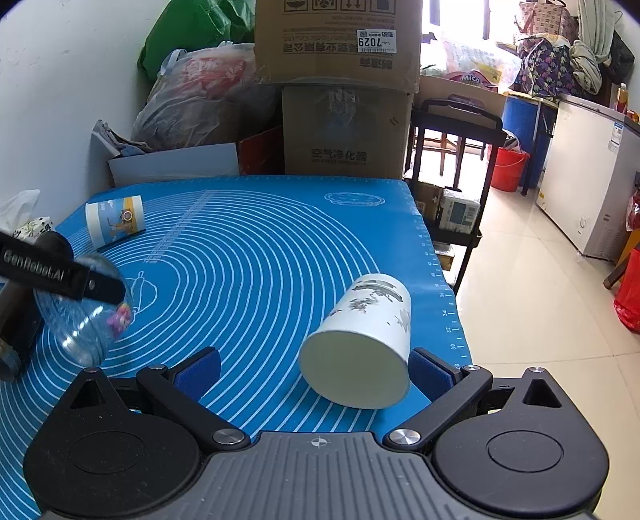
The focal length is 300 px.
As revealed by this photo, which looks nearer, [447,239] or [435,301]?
[435,301]

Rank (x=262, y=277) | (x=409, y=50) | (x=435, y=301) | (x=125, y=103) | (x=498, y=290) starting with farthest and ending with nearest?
1. (x=498, y=290)
2. (x=125, y=103)
3. (x=409, y=50)
4. (x=262, y=277)
5. (x=435, y=301)

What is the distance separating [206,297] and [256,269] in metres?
0.061

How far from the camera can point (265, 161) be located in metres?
0.591

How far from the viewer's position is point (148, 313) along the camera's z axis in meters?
0.257

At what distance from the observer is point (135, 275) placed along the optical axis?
0.304 meters

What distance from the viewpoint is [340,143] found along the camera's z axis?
1.750 ft

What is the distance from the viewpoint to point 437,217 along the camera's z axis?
24.91 inches

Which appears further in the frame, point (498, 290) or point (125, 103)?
point (498, 290)

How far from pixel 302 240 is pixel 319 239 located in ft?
0.064

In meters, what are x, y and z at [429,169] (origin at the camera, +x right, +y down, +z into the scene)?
(0.667, -0.677, 1.648)

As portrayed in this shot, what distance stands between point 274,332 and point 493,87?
0.636 meters

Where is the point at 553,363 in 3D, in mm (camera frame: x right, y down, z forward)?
(759, 266, 721)

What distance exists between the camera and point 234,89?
20.21 inches

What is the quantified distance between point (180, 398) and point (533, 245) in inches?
65.34

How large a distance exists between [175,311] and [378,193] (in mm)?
352

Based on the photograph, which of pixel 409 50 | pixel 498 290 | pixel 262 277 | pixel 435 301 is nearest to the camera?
pixel 435 301

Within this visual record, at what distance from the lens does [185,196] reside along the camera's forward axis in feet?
1.560

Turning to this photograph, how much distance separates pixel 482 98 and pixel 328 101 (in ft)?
1.042

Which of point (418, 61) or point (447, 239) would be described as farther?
point (447, 239)

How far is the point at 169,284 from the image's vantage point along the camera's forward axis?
29.1cm

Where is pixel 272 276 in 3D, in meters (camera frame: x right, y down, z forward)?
(-0.047, -0.004, 0.299)

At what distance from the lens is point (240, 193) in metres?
0.470
